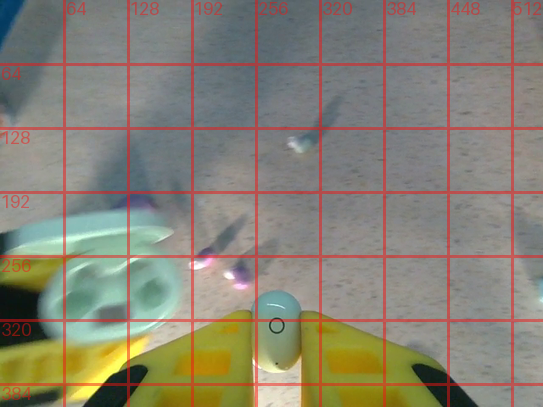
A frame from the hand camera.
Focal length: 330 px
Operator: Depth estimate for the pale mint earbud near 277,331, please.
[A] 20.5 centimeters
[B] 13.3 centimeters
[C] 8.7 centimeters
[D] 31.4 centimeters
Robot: [C]
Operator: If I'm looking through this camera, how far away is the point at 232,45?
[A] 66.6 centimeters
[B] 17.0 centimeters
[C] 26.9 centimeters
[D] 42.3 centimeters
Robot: [D]
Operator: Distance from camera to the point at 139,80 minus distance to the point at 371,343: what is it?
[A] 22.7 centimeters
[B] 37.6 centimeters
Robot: [B]
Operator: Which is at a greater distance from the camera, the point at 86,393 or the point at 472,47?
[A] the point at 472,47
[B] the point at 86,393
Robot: [A]
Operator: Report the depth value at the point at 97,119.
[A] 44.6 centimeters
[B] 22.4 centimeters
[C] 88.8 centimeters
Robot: [A]
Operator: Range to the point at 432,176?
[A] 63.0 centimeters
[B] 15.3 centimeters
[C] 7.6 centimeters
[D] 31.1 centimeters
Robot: [D]
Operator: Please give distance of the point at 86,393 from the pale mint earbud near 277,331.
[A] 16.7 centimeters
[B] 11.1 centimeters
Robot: [B]
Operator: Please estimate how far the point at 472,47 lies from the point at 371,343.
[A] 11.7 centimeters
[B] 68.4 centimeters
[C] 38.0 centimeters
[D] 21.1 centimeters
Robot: [C]
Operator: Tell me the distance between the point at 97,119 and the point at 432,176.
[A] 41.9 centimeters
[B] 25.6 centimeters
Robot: [A]
